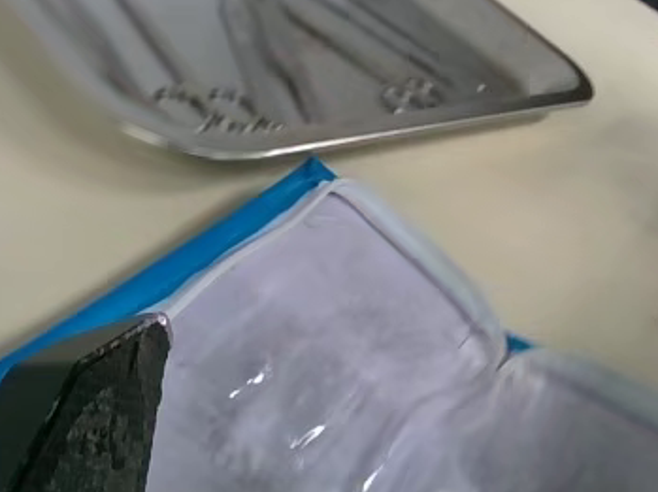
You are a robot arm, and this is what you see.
Prompt: Between pixel x=398, y=93 and pixel x=189, y=351, which is nearer the lens?
Response: Pixel x=189, y=351

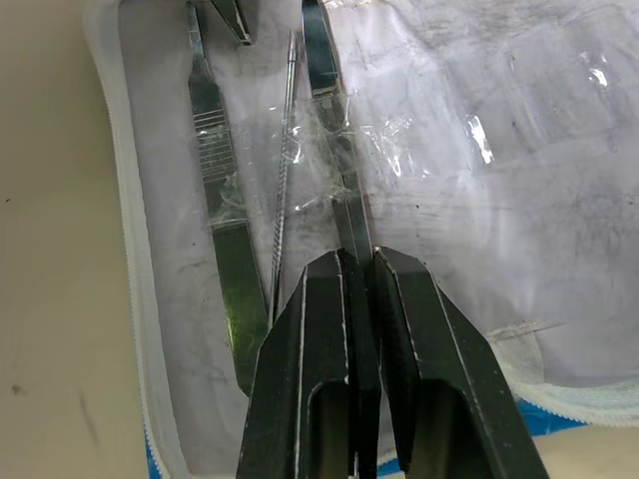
Prompt: Between pixel x=459, y=360 and pixel x=366, y=243, which is nearer the lens?
Response: Pixel x=459, y=360

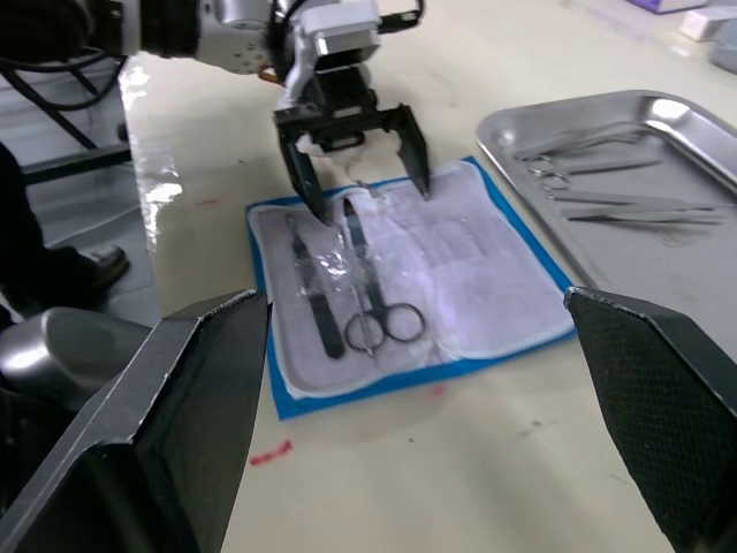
Prompt: Between pixel x=620, y=270 and pixel x=242, y=154, which is nearer the lens?
Response: Pixel x=620, y=270

